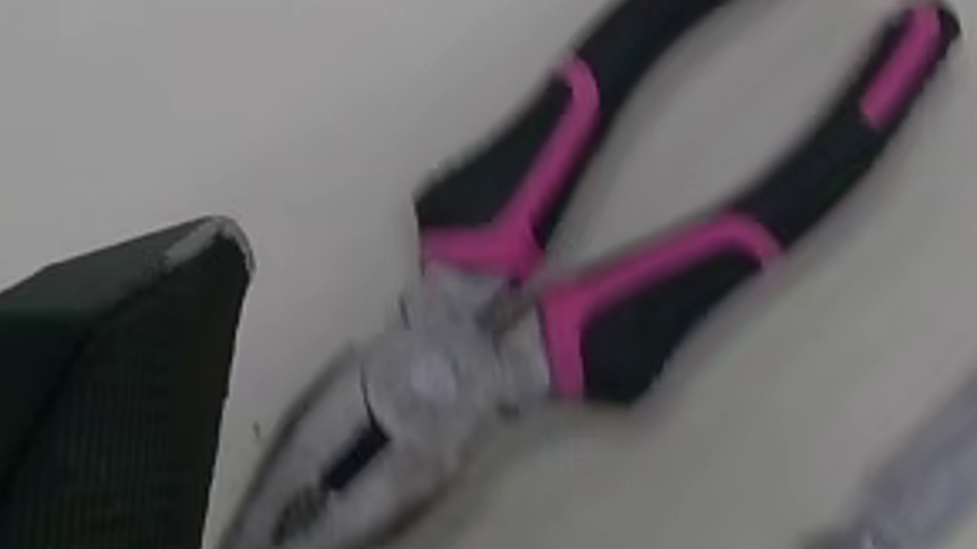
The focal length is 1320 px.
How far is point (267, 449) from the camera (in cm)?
20.0
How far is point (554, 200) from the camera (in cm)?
21.6
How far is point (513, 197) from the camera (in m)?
0.214
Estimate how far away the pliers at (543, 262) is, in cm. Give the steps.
Physical span ≈ 4.8 cm
Opposite edges: (450, 167), (657, 379)
Apparent span = sqrt((657 - 450)^2 + (379 - 167)^2) = 296 px
Distance = focal length * physical span / apparent span = 1320 * 4.8 / 296 = 21.4 cm
